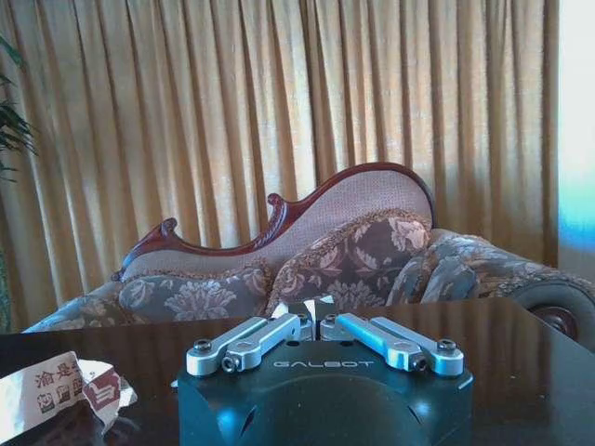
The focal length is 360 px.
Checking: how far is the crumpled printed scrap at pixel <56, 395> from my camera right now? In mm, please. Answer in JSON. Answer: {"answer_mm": 452}
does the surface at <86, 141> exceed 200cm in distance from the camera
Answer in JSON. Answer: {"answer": true}
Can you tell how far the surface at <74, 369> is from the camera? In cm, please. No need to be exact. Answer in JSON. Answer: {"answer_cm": 47}
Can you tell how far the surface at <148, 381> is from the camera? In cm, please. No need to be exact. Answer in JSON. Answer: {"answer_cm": 51}
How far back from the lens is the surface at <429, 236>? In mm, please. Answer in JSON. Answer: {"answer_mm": 1627}
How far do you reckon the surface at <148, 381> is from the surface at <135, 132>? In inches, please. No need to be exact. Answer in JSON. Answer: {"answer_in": 86}
